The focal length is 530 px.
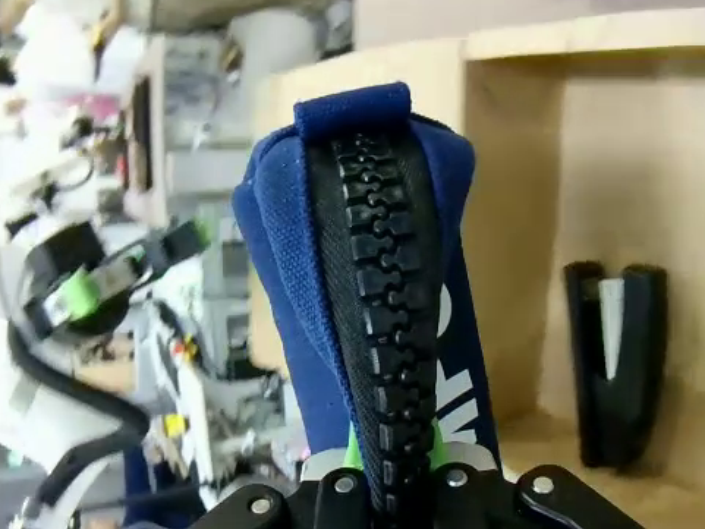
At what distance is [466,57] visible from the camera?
0.883ft

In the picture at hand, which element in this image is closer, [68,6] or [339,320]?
[339,320]

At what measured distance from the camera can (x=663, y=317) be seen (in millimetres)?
259

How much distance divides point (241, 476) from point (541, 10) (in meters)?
2.116

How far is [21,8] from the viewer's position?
160.9cm

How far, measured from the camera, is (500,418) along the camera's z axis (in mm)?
336

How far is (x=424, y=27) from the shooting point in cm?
42.9

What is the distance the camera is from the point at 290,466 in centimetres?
207.9

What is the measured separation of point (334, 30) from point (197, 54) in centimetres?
167.8

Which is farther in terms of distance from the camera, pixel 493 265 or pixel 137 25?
pixel 137 25

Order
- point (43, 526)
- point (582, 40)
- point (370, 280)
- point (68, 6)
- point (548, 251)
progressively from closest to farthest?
point (370, 280)
point (582, 40)
point (548, 251)
point (43, 526)
point (68, 6)

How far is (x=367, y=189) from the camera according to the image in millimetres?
98

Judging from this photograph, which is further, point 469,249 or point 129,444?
point 129,444

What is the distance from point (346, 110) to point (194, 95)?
4040mm

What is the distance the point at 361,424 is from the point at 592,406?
23.4cm

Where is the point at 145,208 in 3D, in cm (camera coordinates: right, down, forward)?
(-75.1, -20.6, 184.2)

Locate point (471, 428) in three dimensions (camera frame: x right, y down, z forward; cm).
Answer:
(3.4, 4.7, 14.6)

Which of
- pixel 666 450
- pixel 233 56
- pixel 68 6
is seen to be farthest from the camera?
pixel 233 56

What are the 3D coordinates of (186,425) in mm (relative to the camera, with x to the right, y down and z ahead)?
(-669, 642, 2012)

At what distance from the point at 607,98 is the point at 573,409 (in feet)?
0.657

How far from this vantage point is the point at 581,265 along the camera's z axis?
0.966 feet

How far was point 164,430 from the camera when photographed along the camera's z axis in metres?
2.030

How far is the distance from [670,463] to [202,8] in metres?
2.253
